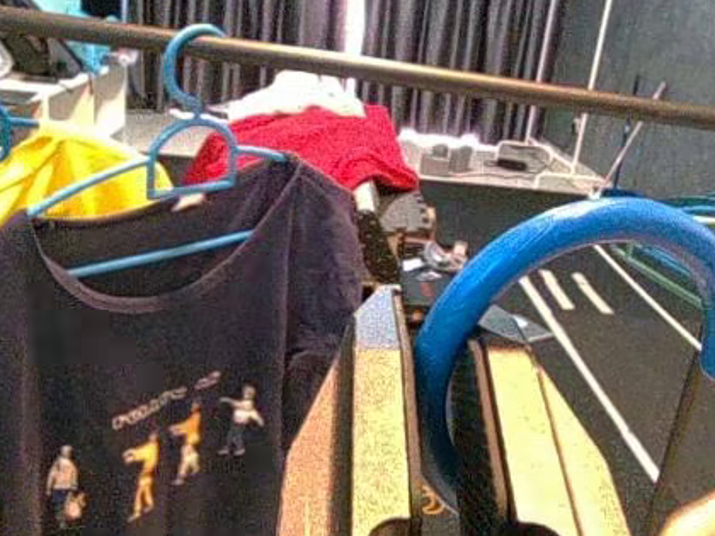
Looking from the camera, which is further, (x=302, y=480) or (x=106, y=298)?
(x=106, y=298)

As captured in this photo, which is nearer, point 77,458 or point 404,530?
point 404,530

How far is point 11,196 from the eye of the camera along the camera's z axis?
50.6 centimetres

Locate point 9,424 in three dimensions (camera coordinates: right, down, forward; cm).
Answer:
(-22.3, 10.0, 44.7)

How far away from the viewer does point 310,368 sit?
57.5 centimetres

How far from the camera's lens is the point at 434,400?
0.091m

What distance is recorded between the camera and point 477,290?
0.303ft

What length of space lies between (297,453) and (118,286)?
41.9 centimetres

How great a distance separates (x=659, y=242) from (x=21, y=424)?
44.8cm

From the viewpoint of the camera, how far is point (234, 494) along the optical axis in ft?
1.948

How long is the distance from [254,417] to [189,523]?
4.10 inches

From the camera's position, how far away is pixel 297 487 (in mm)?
73

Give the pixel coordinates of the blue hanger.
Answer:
(549, 233)

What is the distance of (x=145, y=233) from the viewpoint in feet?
1.541

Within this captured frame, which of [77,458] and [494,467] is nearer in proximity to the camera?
[494,467]

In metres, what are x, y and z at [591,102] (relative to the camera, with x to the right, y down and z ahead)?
(0.157, -0.111, 0.454)

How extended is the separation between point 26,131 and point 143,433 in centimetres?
24.2

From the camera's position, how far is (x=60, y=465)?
49.1cm
